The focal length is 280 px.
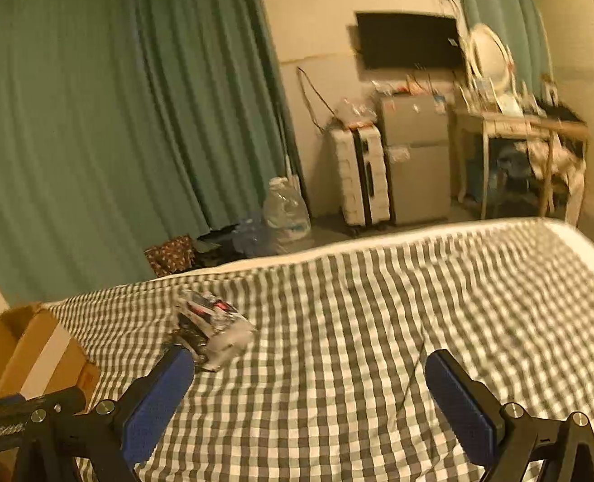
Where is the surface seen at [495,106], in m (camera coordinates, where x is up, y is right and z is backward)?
(0.862, 1.182, -1.232)

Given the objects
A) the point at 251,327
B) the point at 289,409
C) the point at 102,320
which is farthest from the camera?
the point at 102,320

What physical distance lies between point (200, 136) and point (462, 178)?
183.2 cm

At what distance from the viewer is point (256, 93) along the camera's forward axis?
65.58 inches

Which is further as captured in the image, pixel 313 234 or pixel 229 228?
pixel 229 228

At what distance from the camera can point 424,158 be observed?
1.389m

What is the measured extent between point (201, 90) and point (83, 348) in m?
1.841

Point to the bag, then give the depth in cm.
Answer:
(213,327), 29.4 cm

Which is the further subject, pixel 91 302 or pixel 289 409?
pixel 91 302

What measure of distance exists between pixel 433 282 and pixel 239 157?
1.802 metres

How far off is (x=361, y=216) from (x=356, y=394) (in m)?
1.424

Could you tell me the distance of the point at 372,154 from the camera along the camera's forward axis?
1404mm

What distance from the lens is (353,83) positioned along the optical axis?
5.083 ft

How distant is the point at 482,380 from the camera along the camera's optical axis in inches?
7.42

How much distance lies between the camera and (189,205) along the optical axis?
1.976 metres

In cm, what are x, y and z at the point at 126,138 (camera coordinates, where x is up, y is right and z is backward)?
(62.5, -100.5, -133.4)

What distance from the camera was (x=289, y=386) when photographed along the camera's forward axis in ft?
0.817

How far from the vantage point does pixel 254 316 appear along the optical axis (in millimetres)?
345
